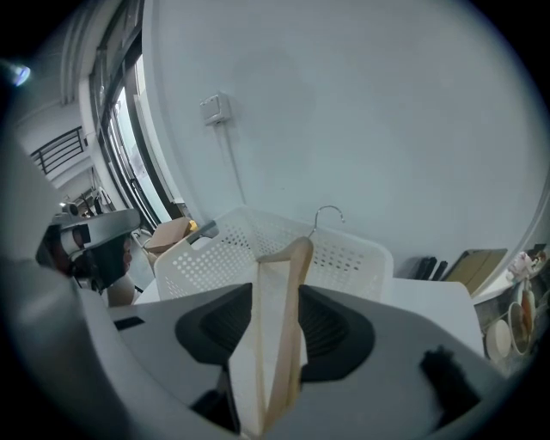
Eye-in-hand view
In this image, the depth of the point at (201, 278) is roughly 11 inches.
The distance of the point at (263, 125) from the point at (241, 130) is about 3 inches.
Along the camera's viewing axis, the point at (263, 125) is 12 inches out.
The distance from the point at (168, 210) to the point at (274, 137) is 60 inches.
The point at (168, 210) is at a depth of 48 inches.
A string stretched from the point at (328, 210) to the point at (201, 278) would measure 16 inches.
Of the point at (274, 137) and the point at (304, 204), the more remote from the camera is the point at (304, 204).
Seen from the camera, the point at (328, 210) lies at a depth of 16 inches.
